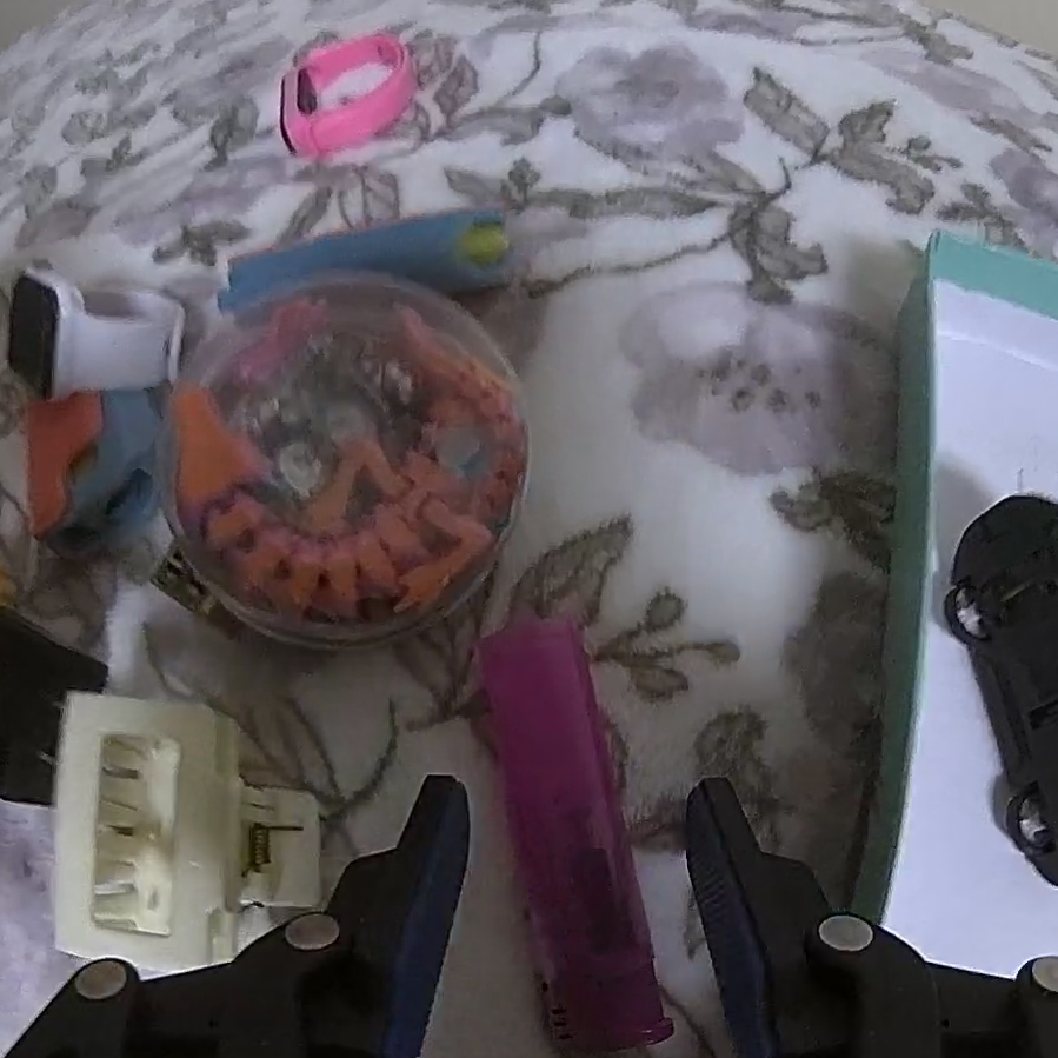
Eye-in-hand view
1. Would you mind estimating how wide the purple lighter seen at (592, 947) is in millimeters? Reply in plain English.
To fit around the purple lighter seen at (592, 947), the fingers should spread 20 millimeters.
2. How far back from the lens is the purple lighter seen at (592, 947) in millimeters? Reply in plain English.
From where the picture was taken, the purple lighter seen at (592, 947) is about 115 millimeters away.
